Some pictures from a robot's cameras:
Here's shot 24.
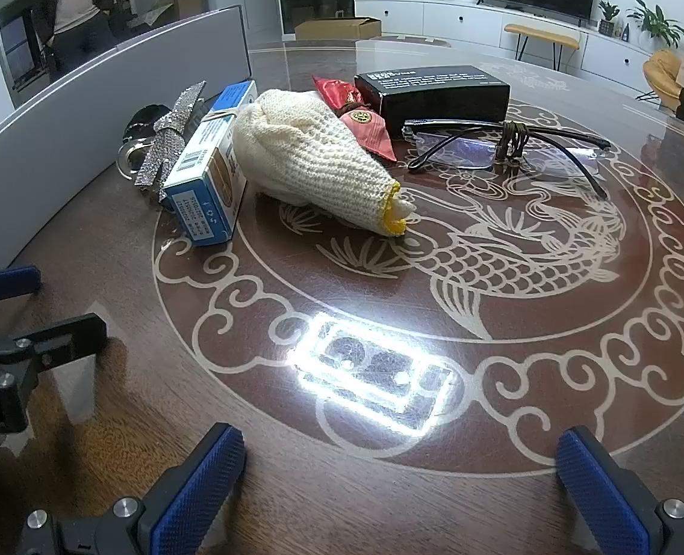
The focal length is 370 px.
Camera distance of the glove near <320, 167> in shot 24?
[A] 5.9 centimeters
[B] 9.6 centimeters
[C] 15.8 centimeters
[C] 15.8 centimeters
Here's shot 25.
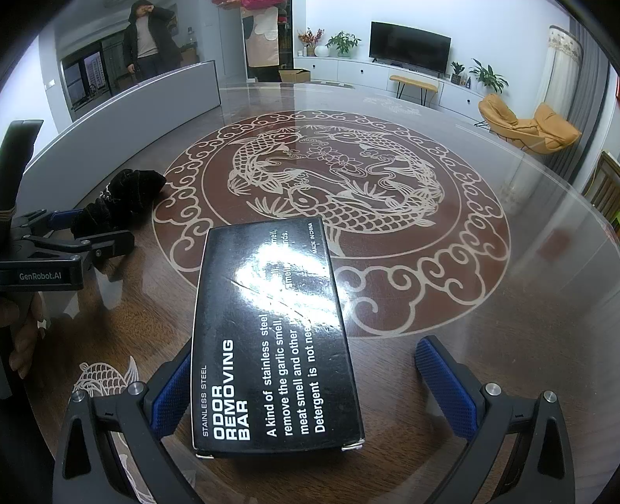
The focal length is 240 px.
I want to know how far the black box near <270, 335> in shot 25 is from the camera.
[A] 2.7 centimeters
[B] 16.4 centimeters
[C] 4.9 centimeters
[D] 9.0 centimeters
[D] 9.0 centimeters
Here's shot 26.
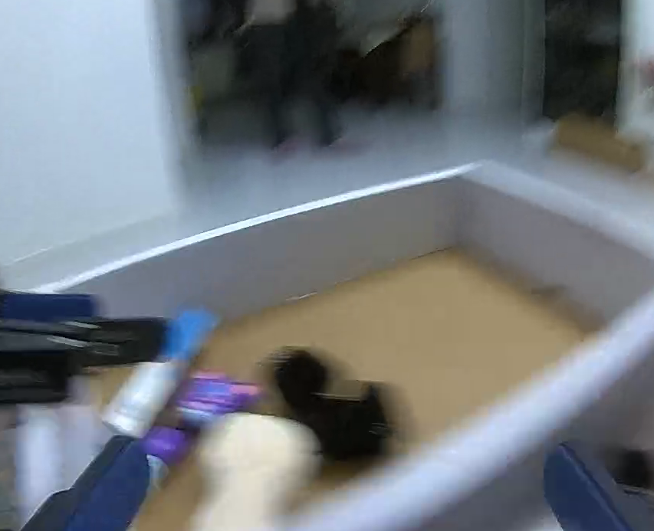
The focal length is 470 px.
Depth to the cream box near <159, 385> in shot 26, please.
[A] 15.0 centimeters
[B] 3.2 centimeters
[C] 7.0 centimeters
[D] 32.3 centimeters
[D] 32.3 centimeters
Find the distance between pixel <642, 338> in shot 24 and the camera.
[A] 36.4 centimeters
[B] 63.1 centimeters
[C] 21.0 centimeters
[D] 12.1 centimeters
[D] 12.1 centimeters
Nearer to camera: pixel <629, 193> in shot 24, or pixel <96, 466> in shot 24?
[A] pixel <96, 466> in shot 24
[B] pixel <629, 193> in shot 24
[A] pixel <96, 466> in shot 24
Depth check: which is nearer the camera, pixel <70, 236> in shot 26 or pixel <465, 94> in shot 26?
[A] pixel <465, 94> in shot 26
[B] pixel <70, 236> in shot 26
[B] pixel <70, 236> in shot 26
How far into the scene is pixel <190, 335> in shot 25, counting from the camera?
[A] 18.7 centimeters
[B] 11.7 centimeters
[B] 11.7 centimeters
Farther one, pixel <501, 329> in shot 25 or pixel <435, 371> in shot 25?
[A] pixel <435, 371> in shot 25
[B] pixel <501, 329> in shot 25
[B] pixel <501, 329> in shot 25
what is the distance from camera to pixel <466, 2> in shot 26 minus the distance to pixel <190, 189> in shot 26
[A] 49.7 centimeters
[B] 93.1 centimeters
[B] 93.1 centimeters
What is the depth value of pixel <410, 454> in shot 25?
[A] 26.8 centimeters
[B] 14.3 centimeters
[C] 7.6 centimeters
[C] 7.6 centimeters
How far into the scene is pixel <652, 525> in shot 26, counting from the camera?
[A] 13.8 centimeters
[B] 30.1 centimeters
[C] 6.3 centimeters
[C] 6.3 centimeters
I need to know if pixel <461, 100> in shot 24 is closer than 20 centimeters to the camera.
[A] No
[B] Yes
[A] No
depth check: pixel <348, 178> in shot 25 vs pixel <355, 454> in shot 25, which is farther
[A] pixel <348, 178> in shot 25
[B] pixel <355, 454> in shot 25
[A] pixel <348, 178> in shot 25
